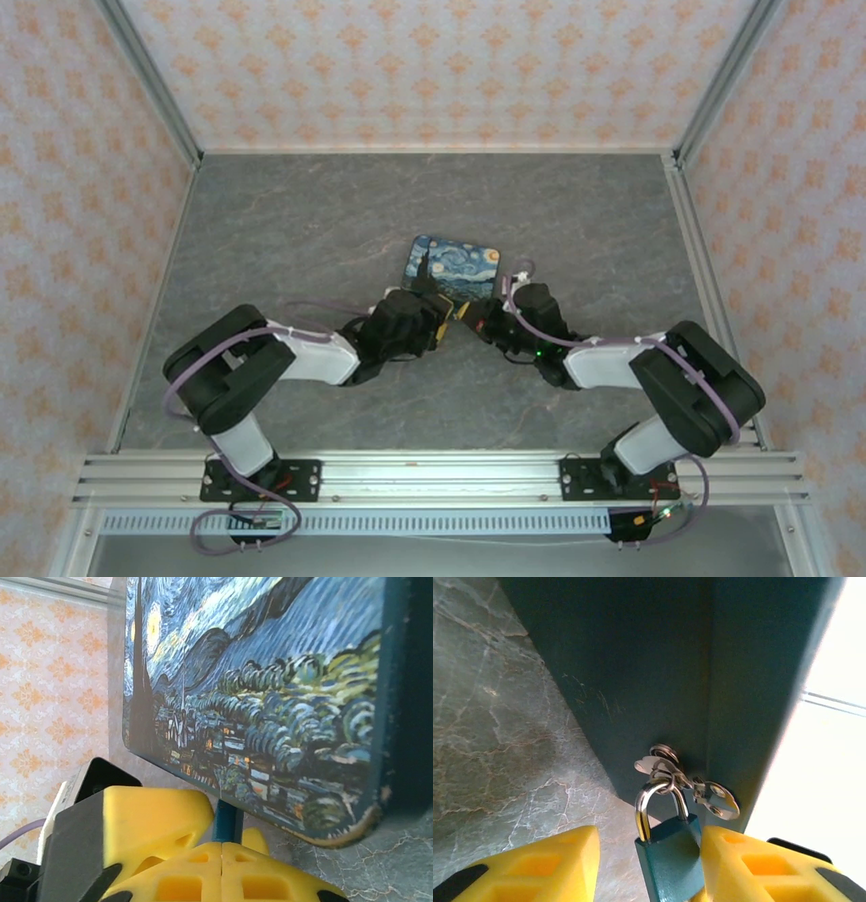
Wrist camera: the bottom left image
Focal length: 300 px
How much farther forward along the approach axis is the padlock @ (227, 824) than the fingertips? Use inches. 0.4 in
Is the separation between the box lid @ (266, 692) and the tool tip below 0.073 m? yep
